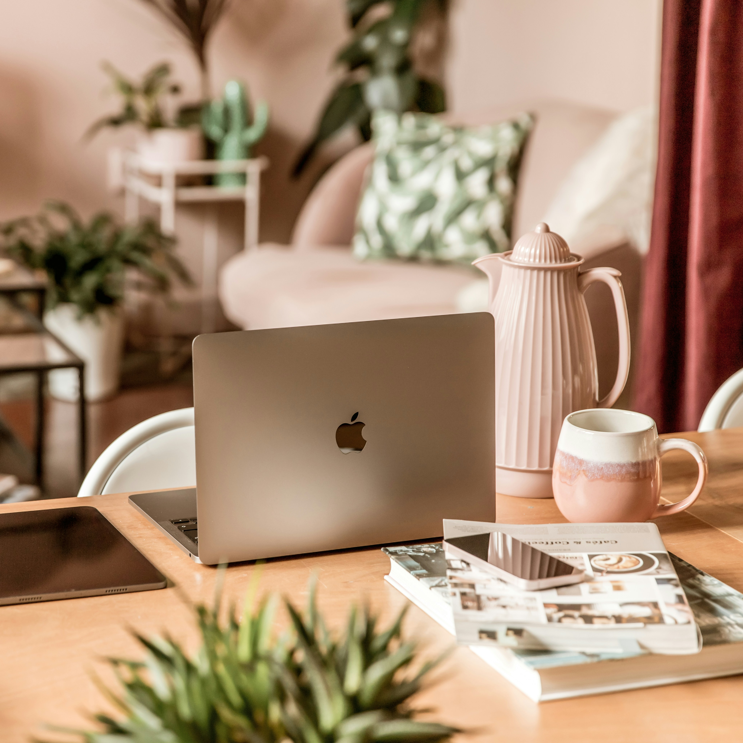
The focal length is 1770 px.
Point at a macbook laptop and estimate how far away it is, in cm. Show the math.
Location: (337, 439)
Endpoints: (130, 499), (494, 389)
Span in pixels = √((494 − 130)² + (499 − 389)²) = 380 px
True span ≈ 33.6 cm
Depth = focal length × true span / span in pixels = 1770 × 33.6 / 380 = 156.5 cm
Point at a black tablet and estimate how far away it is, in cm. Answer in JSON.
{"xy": [39, 555], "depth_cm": 155.9}
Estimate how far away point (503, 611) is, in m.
1.386
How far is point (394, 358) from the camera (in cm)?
156.4
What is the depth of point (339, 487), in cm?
157.2
